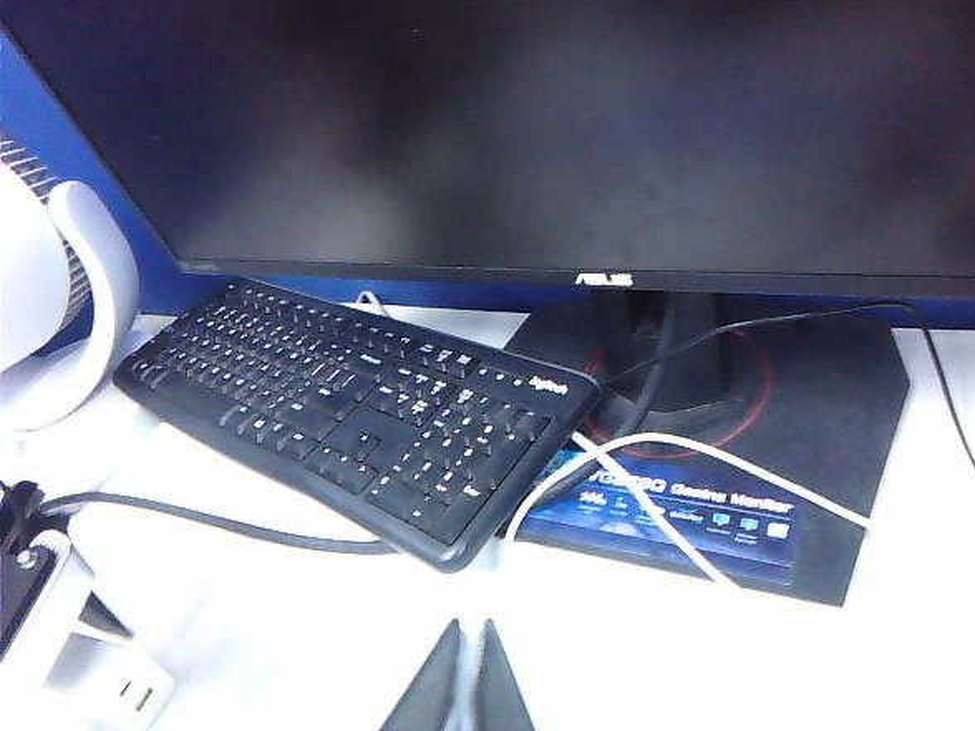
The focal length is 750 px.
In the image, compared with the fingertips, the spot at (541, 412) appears higher.
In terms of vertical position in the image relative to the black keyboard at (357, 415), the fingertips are further down.
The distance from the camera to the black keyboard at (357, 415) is 515 mm.
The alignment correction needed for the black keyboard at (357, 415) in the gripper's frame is 123 mm left and 237 mm down.
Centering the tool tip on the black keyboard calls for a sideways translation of 123 mm left.
